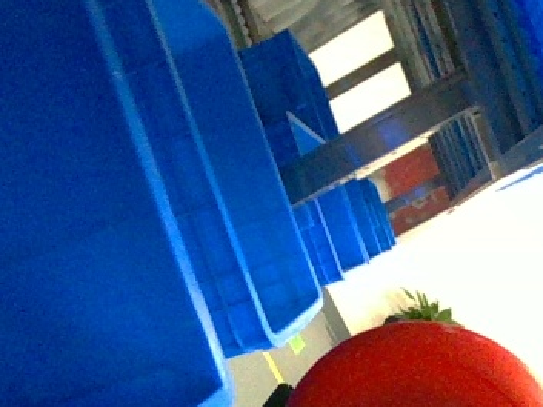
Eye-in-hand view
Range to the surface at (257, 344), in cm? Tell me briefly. In camera coordinates, the surface at (257, 344) has a depth of 55.9 cm.
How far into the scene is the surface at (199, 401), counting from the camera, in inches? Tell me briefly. The surface at (199, 401) has a depth from the camera of 14.7 in.
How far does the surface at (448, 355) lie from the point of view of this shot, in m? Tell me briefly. The depth of the surface at (448, 355) is 0.072 m.
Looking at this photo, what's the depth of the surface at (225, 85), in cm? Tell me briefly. In this image, the depth of the surface at (225, 85) is roughly 87.7 cm.
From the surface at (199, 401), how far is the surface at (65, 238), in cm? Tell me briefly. The surface at (199, 401) and the surface at (65, 238) sit about 14.0 cm from each other.
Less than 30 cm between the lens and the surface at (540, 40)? no
